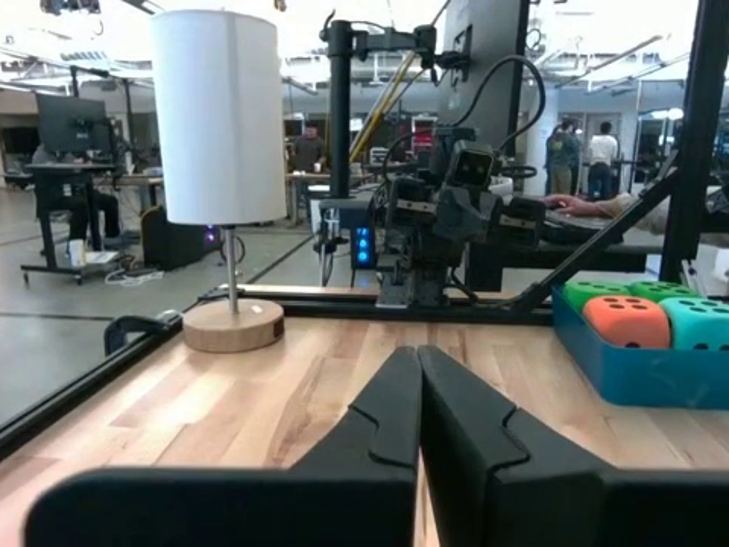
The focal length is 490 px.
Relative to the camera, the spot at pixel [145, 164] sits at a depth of 533.5 centimetres.
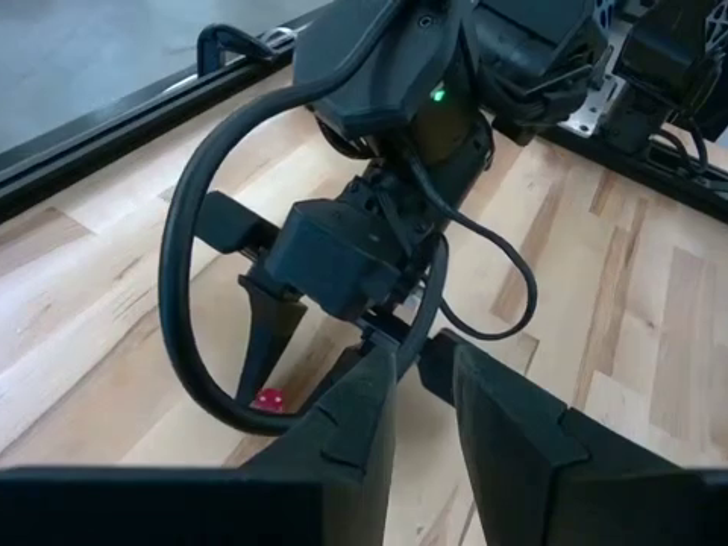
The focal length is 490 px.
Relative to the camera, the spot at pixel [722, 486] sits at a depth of 3.4 centimetres.
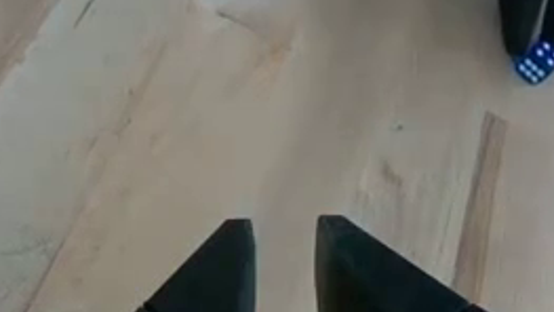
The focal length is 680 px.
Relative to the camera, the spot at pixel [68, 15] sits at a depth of 25.7 centimetres.
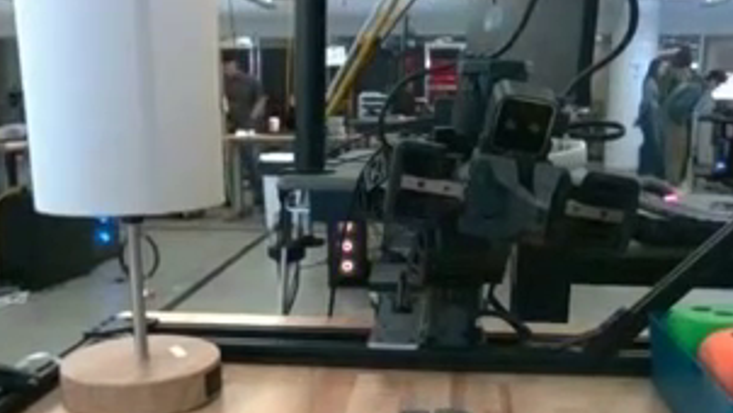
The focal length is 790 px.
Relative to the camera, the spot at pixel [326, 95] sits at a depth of 121.7 centimetres.
